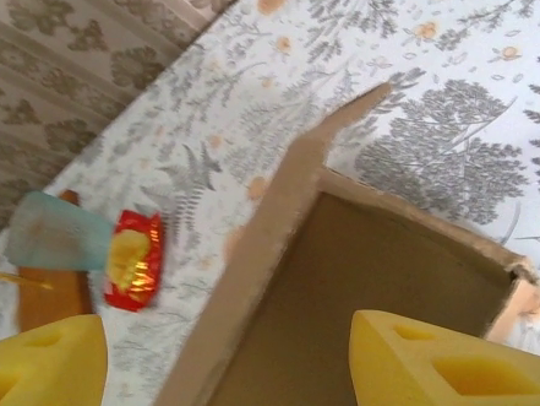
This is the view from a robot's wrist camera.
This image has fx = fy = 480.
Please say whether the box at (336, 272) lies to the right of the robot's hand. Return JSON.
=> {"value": true}
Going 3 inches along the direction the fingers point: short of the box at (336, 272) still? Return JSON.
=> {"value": true}
